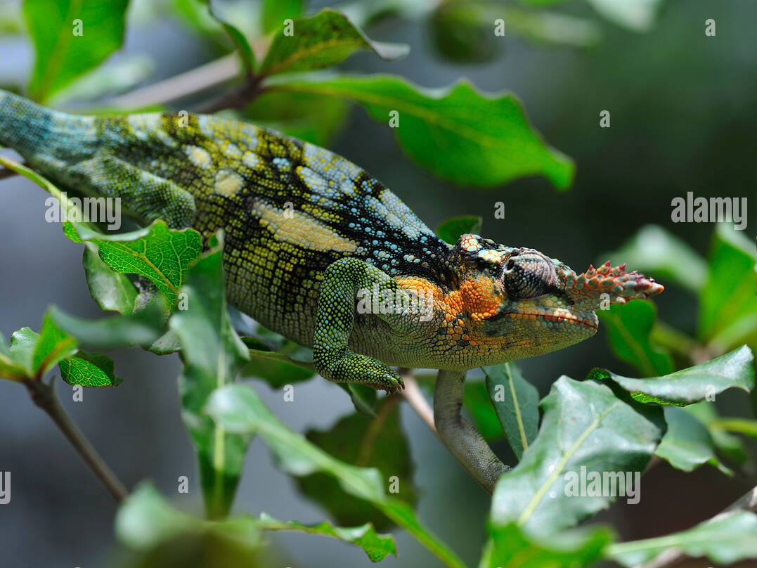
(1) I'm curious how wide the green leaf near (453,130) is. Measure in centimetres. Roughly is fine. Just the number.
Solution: 2
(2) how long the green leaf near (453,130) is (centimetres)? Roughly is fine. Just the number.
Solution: 6
